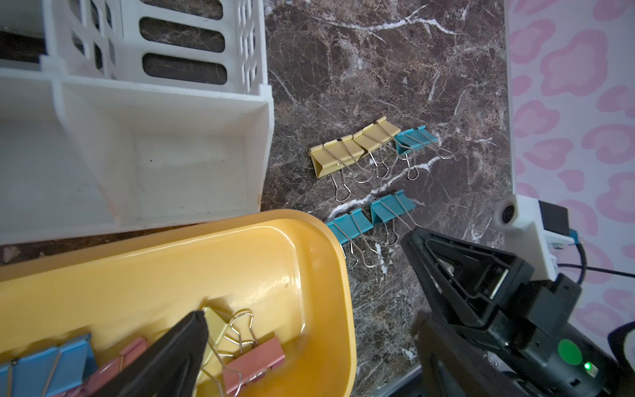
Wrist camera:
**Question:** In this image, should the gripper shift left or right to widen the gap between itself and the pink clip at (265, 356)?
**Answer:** right

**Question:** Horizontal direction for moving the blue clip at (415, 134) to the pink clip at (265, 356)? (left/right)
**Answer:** left

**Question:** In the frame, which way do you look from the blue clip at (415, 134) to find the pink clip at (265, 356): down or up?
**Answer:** down

